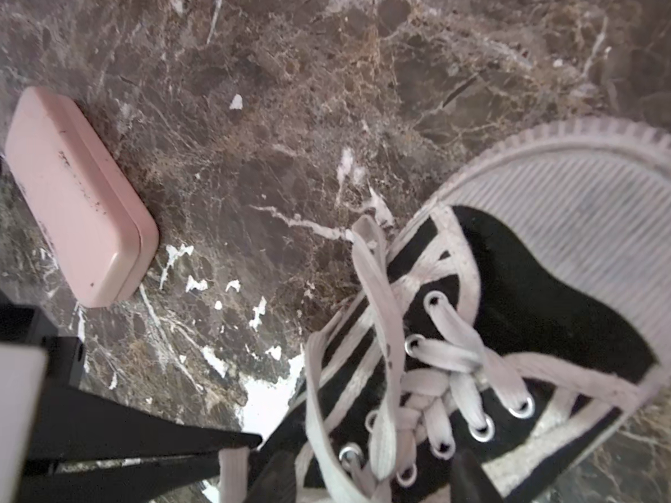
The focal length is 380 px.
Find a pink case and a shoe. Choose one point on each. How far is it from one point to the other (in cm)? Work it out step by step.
Pink case: pixel (91, 213), depth: about 24.6 cm
Shoe: pixel (547, 291), depth: about 11.5 cm
Difference across the image: about 24.0 cm
Depth difference = 24.6 - 11.5 = 13.1 cm
Total distance = sqrt(difference across the image^2 + depth difference^2) = sqrt(24.0^2 + 13.1^2) = 27.3 cm
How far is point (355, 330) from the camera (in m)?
0.141
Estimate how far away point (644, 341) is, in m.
0.105
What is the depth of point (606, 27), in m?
0.137
